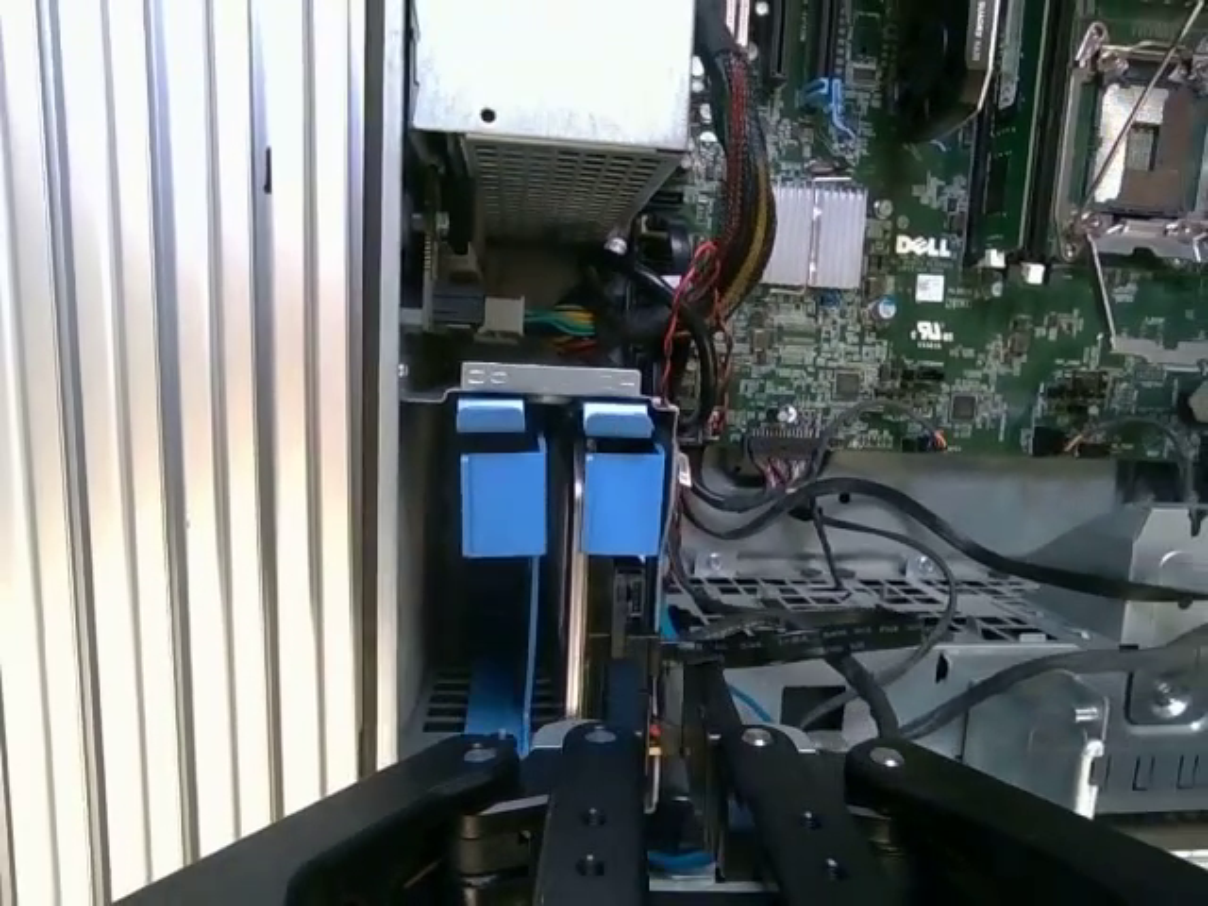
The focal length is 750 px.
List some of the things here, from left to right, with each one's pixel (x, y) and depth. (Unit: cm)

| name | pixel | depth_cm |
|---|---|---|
| silver heatsink | [567, 117] | 16.7 |
| black cable | [644, 278] | 24.2 |
| black cable | [693, 321] | 24.4 |
| silver heatsink | [822, 223] | 31.7 |
| black cable | [855, 410] | 33.3 |
| black cable | [942, 627] | 27.1 |
| green motherboard | [984, 329] | 34.0 |

